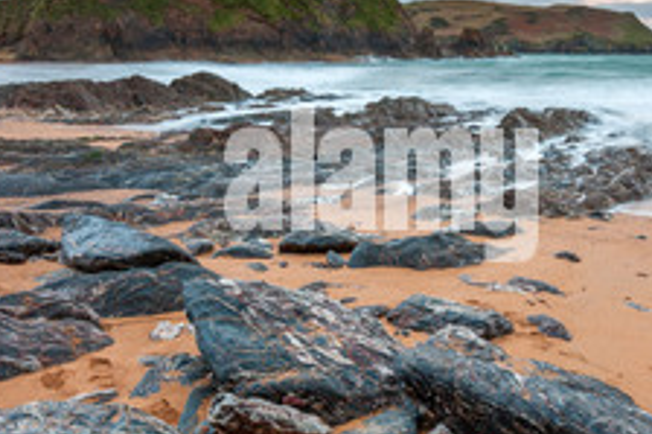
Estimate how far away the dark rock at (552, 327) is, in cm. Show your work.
Opposite edges: (526, 317), (572, 336)
Actual size: about 39.5 cm
Size in pixels = sqrt((572 - 526)^2 + (336 - 317)^2) = 50 px
Focal length: about 630 px
Depth = focal length * actual size / size in pixels = 630 * 39.5 / 50 = 497.7 cm
